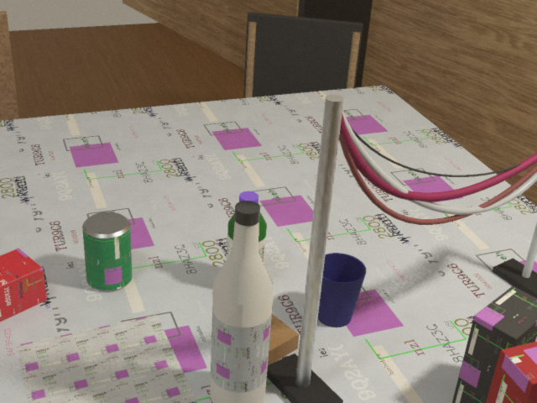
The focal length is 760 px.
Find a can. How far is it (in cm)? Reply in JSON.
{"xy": [107, 251], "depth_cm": 117.9}
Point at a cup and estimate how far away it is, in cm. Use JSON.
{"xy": [340, 293], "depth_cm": 113.5}
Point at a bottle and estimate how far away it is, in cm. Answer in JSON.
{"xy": [242, 316], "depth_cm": 92.9}
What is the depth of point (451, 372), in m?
1.110
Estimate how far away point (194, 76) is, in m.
4.458
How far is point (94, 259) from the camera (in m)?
1.190
